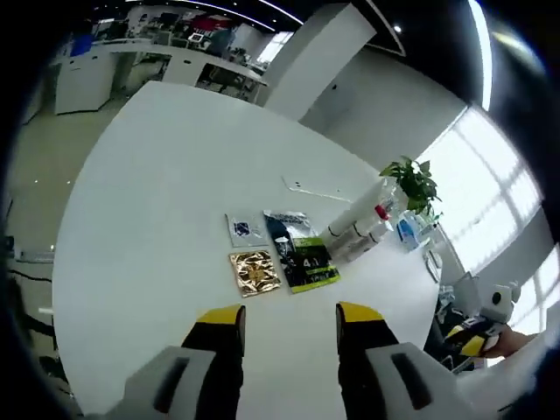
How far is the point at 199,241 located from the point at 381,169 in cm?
268.0

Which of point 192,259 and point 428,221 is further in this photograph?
point 428,221

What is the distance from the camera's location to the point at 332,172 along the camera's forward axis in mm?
692

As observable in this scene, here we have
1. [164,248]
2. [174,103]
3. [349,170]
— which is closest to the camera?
[164,248]

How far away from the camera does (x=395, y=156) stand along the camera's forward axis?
2158 millimetres

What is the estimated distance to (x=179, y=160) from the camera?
0.949 feet

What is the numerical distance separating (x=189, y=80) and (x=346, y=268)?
2.095 meters

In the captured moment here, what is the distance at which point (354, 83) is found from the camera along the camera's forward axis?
7.959 ft

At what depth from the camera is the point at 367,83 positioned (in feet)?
7.453

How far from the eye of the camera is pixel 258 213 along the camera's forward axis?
0.326 m

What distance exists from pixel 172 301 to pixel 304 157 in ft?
1.972

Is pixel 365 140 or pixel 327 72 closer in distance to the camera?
pixel 327 72

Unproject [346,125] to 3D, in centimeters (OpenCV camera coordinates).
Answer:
(95.8, -160.7, 266.9)

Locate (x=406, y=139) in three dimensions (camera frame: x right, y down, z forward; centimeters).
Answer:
(165.2, -115.8, 201.3)

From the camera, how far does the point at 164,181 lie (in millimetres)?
245

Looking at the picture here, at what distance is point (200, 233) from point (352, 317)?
22.3cm

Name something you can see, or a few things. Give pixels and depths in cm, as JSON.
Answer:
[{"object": "small blue-and-white sachet", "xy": [245, 229], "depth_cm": 28.6}, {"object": "potted plant", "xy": [413, 182], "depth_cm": 87.1}, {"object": "gold sachet", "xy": [255, 272], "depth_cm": 24.9}, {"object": "black-and-green packet", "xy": [303, 254], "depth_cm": 32.2}]

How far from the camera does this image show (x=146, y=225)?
7.50 inches
